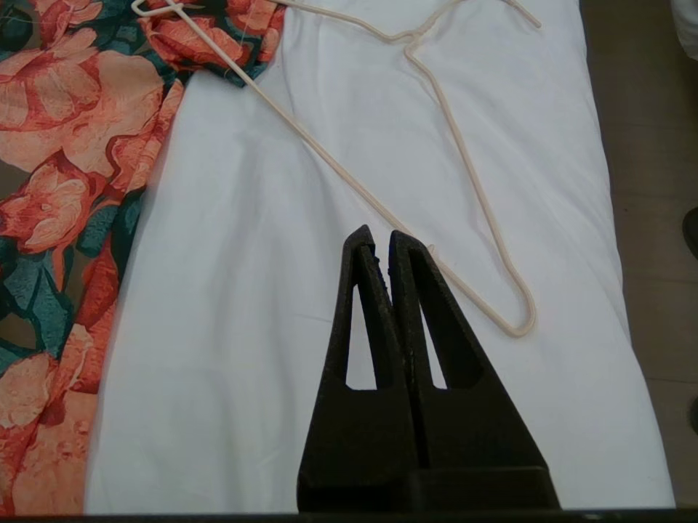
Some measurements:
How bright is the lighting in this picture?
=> Fairly dim
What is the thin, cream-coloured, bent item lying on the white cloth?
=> A clothes hanger
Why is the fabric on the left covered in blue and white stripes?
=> The fabric on the left isn't striped; it has a floral print in coral, peach and green.
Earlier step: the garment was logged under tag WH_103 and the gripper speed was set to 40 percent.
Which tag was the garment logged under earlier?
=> The garment was logged under tag WH_103.
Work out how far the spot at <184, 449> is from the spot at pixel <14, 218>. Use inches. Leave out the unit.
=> 7.2
